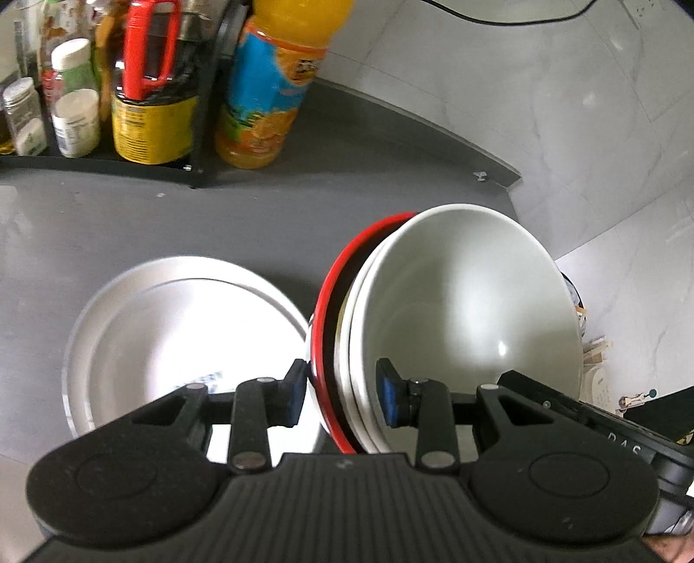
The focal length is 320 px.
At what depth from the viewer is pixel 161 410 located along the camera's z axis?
0.08 meters

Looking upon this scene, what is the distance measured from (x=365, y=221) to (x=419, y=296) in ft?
0.74

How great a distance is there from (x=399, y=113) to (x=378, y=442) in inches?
19.51

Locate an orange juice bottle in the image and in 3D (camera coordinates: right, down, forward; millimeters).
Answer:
(269, 86), at (-67, -182, 244)

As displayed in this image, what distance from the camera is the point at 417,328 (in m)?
0.20

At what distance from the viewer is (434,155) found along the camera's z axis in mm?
541

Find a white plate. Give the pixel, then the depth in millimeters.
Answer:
[174,329], 245 millimeters

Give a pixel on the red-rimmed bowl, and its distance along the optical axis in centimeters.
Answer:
(322, 329), 13.8 centimeters

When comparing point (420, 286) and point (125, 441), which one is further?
point (420, 286)

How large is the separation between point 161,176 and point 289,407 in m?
0.30

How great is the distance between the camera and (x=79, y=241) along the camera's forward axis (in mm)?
234

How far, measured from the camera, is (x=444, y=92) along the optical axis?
1.427 feet

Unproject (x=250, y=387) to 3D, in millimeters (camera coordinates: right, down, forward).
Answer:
(-28, 30, 93)

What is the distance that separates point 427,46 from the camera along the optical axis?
35.8 centimetres

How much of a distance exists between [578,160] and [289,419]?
79.2 centimetres

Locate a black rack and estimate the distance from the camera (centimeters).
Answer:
(199,131), 24.2 centimeters

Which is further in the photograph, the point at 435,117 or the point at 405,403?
the point at 435,117

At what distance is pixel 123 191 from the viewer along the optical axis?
273mm

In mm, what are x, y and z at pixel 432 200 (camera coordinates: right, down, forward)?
(139, -139, 481)

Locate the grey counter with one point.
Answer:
[130,225]

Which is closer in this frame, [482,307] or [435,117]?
[482,307]

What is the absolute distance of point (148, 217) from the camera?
278 mm
